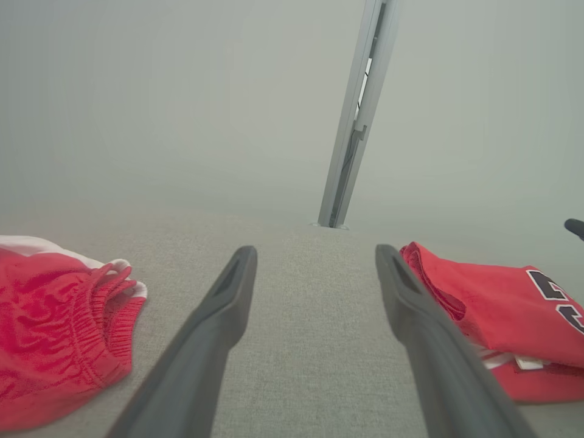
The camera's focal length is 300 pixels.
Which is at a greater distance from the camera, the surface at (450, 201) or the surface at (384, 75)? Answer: surface at (450, 201)
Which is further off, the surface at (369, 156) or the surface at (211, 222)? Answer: surface at (369, 156)
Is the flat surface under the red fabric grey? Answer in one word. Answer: Yes
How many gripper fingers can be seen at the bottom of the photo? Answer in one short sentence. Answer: There are two gripper fingers.
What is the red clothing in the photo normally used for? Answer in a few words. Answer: Wearing on the body
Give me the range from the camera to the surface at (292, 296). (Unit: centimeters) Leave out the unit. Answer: 29.7
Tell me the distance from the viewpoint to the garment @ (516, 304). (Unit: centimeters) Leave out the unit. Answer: 25.5
